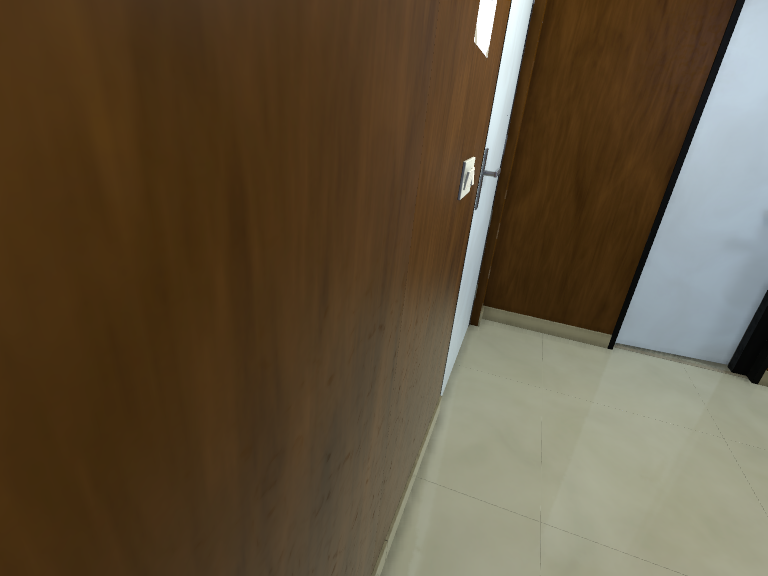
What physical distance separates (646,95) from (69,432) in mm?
2533

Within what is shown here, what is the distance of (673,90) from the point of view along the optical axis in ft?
6.401

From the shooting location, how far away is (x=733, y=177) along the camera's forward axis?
6.749 ft

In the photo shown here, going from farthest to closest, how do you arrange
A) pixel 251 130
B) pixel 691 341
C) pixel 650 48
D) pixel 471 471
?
pixel 691 341, pixel 650 48, pixel 471 471, pixel 251 130

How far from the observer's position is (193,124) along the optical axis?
0.212m

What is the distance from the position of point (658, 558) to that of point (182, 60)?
1.783 m

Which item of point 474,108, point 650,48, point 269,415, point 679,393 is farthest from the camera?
point 679,393

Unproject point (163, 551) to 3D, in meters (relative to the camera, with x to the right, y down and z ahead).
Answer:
(-0.145, 0.173, 0.264)

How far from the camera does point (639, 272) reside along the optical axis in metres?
2.282

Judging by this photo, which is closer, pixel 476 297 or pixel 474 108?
pixel 474 108

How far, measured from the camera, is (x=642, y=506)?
4.844 feet

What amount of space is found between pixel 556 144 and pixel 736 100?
2.654 ft

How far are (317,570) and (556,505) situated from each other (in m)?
1.168

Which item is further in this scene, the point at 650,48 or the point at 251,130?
the point at 650,48

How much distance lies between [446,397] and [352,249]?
162.9 cm

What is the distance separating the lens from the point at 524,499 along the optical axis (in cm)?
146.0

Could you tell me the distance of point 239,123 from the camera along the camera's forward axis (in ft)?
0.799

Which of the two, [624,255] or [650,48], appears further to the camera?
[624,255]

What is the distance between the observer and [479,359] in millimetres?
2269

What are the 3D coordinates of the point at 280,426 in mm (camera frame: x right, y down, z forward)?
(-99, 133, 384)

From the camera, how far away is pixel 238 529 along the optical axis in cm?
35.1

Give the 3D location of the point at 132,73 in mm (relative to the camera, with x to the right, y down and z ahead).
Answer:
(-110, -94, 175)

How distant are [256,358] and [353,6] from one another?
1.001ft
